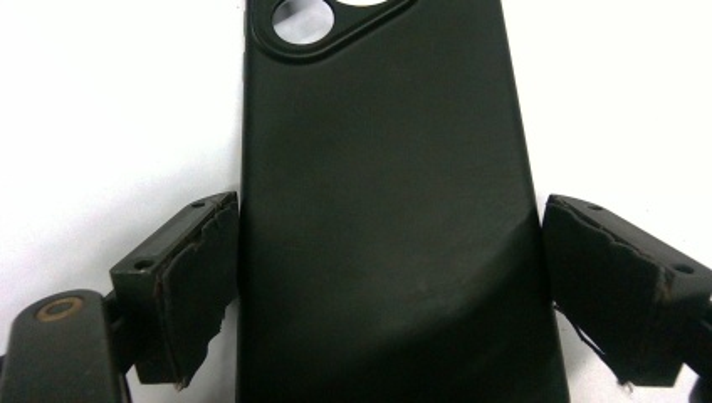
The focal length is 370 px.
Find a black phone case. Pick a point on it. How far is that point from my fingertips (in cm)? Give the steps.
Where the fingertips would meet: pixel (388, 208), depth ≈ 11.2 cm
Black phone case: pixel (397, 313), depth ≈ 8.7 cm
Forward = object depth − fingertip depth = 8.7 − 11.2 = -2.5 cm
Right of the fingertips ≈ 0.0 cm
Down from the fingertips ≈ 2.5 cm
Straight-line distance = √(forward² + right² + down²) = √((-2.5)² + 0.0² + 2.5²) = 3.5 cm
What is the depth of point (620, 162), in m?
0.105
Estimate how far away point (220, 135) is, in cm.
10.7
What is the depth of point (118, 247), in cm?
9.9
